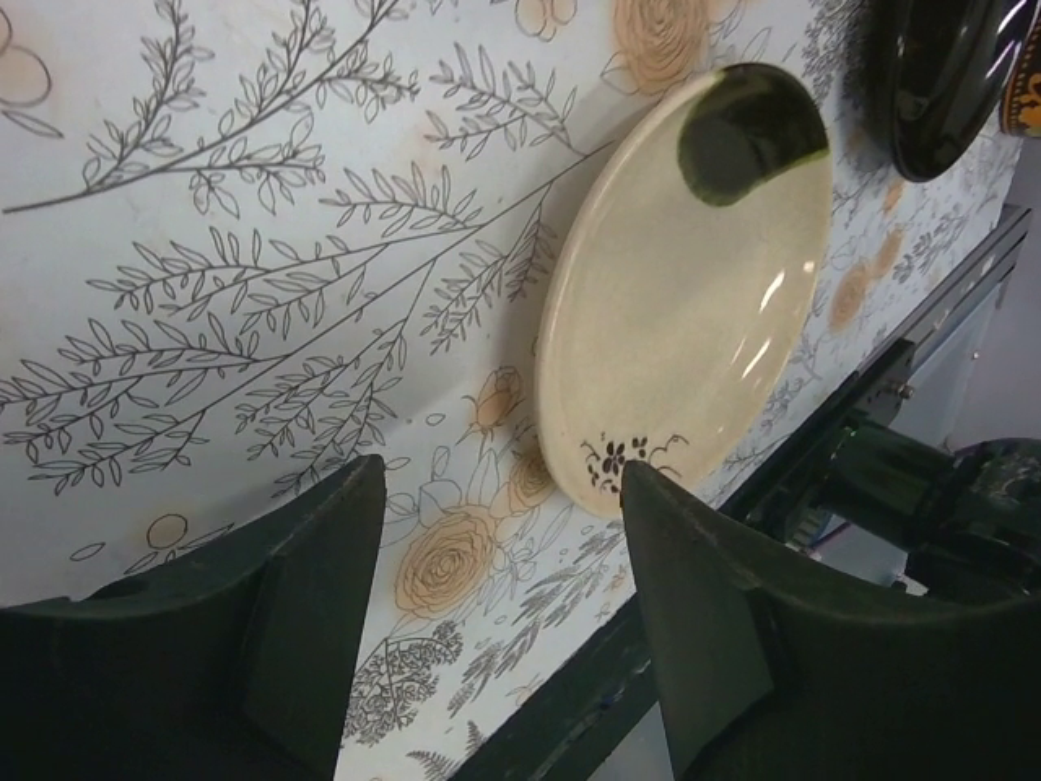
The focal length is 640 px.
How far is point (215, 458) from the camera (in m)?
0.136
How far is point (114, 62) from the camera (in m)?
0.099
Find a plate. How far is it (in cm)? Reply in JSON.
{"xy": [692, 256], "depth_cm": 21.8}
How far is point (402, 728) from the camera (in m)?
0.221
